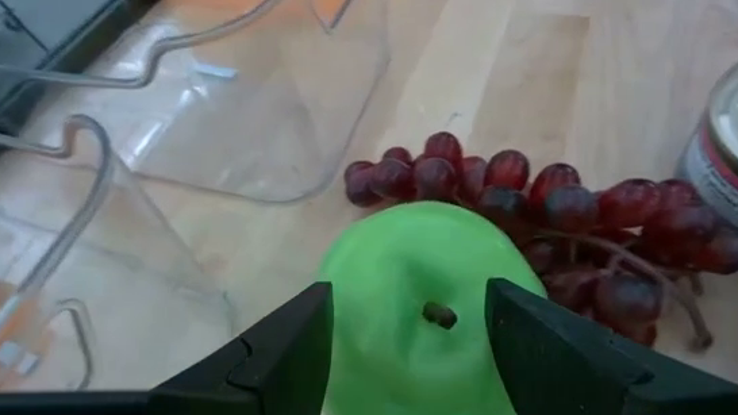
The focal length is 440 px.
Which is nearer in depth, the green apple at <425, 327> or point <27, 57>?
[A] the green apple at <425, 327>
[B] point <27, 57>
-> A
distance from camera to point <500, 204>?
[A] 0.09 m
[B] 0.16 m
-> B
What is the distance between the green apple at <425, 327> and point <500, 204>, measured point to point?
[A] 0.06 m
[B] 0.13 m
-> A
Along the viewing direction, how far away is point <489, 322>?
[A] 0.16 m
[B] 0.37 m
[C] 0.24 m
[D] 0.10 m
-> D
Report the depth value at point <631, 292>.
[A] 0.07 m
[B] 0.14 m
-> B
I'm trying to tell which is farther from the camera, point <479, 8> or point <464, 177>.
[A] point <479, 8>
[B] point <464, 177>
-> A
How far away from the viewer does point <448, 243> sit?
[A] 0.13 m
[B] 0.22 m
[C] 0.37 m
-> A
